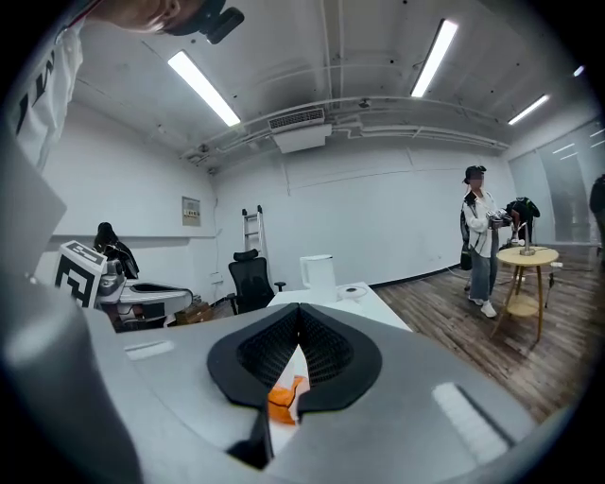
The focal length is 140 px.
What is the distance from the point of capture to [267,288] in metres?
1.689

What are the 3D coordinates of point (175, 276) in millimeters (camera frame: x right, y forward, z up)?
(-2014, 1763, -621)

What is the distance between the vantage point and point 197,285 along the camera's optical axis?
6.967 feet

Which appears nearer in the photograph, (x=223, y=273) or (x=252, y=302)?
(x=252, y=302)

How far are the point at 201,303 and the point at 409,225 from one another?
12.158ft

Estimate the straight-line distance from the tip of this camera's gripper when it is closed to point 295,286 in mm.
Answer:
2517

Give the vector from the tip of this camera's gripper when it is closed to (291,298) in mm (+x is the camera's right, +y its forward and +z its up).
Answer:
(-62, 703, -311)

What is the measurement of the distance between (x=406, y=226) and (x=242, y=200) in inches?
119.09

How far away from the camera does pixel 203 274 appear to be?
7.579 ft

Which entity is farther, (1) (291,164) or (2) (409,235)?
(1) (291,164)

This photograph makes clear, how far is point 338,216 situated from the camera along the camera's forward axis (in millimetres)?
2319

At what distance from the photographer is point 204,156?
2115mm

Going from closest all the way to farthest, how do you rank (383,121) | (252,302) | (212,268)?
1. (252,302)
2. (383,121)
3. (212,268)

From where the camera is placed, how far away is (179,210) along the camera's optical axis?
1903mm

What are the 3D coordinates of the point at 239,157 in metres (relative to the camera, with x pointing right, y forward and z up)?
(-1.285, 2.533, 1.616)

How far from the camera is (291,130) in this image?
1.811 meters

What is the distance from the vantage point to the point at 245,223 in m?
2.552

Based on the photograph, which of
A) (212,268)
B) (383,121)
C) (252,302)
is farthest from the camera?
(212,268)

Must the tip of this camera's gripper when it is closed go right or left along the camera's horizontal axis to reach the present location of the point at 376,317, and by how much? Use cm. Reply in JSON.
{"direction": "right", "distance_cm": 28.0}

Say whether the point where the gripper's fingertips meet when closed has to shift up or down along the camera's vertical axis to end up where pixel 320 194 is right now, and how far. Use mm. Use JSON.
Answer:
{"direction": "up", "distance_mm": 787}

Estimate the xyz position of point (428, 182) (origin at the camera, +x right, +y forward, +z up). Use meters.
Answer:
(2.273, 1.999, 0.984)

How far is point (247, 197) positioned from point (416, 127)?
10.556 ft

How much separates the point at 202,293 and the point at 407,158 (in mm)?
4492

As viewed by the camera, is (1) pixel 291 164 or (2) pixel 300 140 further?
(1) pixel 291 164

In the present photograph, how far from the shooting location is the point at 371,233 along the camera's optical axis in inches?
87.50

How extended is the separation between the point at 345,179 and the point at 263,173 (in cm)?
152.6

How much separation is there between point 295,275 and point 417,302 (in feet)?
6.287
